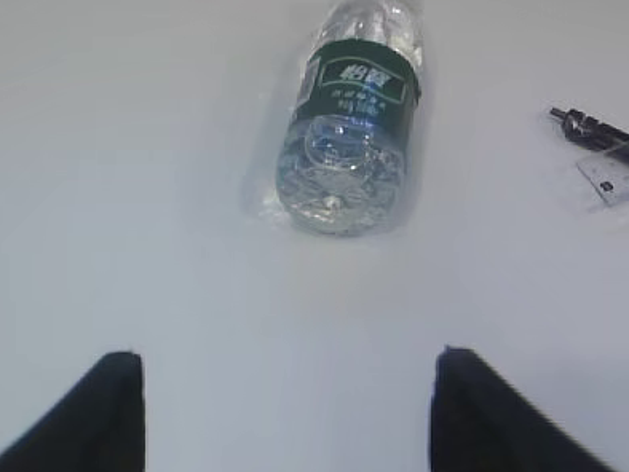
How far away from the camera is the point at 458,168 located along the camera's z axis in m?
0.417

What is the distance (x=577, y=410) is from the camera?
342 millimetres

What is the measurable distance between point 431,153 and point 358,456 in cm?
16.9

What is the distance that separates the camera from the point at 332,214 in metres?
0.382

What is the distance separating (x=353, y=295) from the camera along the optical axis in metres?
0.374

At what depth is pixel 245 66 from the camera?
1.522 ft

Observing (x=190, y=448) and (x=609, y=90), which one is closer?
(x=190, y=448)

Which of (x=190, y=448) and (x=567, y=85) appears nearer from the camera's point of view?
(x=190, y=448)

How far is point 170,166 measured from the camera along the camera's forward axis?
0.421m

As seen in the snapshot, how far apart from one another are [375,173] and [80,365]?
161 mm

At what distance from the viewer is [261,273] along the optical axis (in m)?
0.381

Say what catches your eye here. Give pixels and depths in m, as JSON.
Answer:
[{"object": "desk", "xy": [0, 163], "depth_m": 0.424}]

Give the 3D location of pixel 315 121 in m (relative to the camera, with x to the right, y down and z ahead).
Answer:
(0.000, -0.053, 0.365)

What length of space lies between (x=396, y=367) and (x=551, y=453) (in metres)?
0.265

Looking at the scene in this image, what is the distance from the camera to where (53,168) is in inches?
16.58

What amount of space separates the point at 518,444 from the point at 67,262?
32.9 centimetres

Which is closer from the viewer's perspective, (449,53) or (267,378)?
(267,378)

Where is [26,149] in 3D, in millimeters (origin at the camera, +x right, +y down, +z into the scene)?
(-161, -48, 429)
